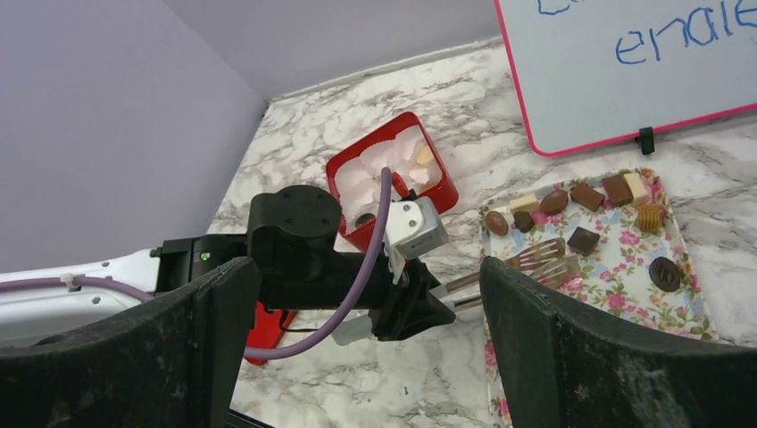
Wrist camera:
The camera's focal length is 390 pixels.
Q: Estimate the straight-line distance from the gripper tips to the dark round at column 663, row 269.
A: 15.0 inches.
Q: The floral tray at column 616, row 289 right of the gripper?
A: Yes.
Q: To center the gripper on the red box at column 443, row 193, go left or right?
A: Right.
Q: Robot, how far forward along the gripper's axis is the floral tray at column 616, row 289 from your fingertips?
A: 4.9 inches.
